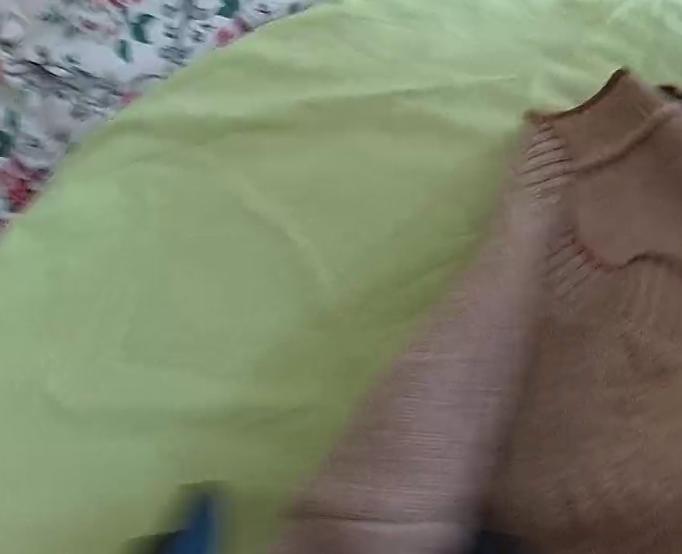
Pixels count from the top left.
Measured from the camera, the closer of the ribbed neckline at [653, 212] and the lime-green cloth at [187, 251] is the ribbed neckline.
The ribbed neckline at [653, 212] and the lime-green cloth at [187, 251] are 0.171 meters apart.
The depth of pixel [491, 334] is 0.136 meters.
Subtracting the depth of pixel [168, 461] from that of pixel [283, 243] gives 0.037 meters.
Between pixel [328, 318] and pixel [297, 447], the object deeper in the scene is pixel [328, 318].
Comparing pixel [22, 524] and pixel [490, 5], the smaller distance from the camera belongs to pixel [22, 524].
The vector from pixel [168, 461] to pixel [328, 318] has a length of 0.069 meters.
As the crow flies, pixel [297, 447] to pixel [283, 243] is 0.074 meters.
